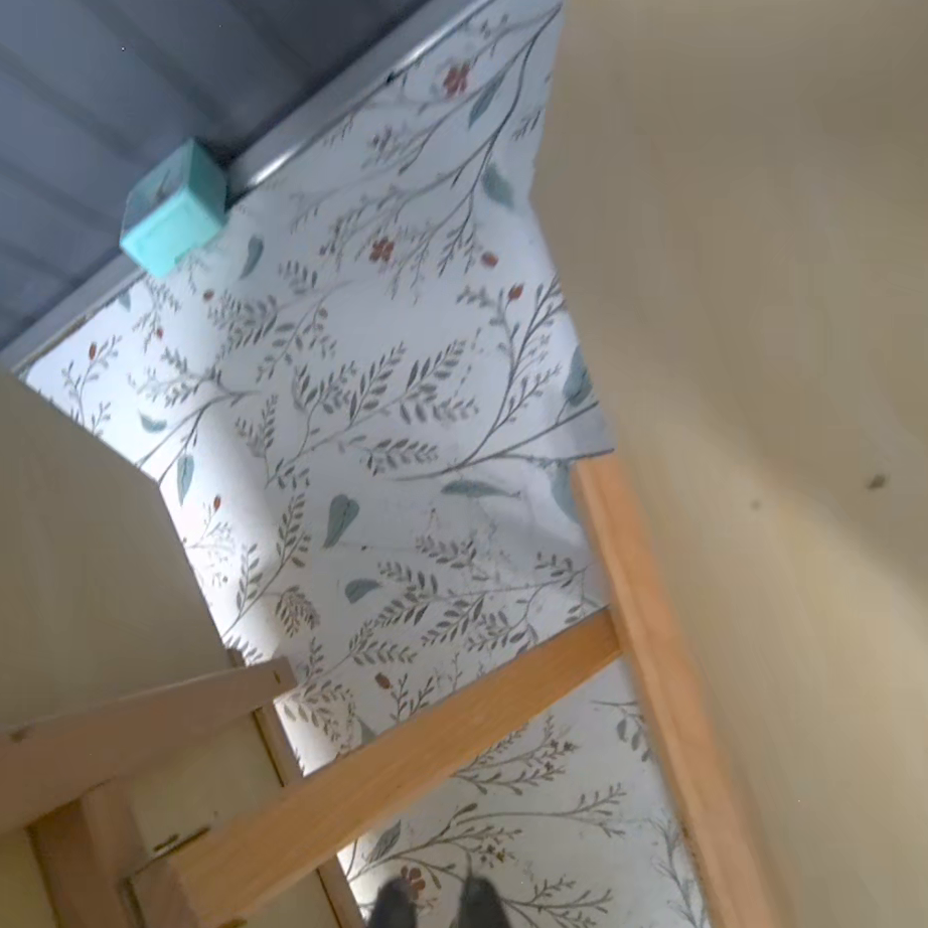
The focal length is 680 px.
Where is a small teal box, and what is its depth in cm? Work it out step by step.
Pixel: (174, 207)
Opposite edges: (125, 251), (222, 171)
Apparent size = √((222 - 125)² + (251 - 171)²) = 126 px
Real size ≈ 7.5 cm
Distance = focal length × real size / apparent size = 680 × 7.5 / 126 = 40.5 cm
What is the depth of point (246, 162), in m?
0.417
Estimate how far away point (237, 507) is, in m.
0.405
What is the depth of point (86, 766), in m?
0.159
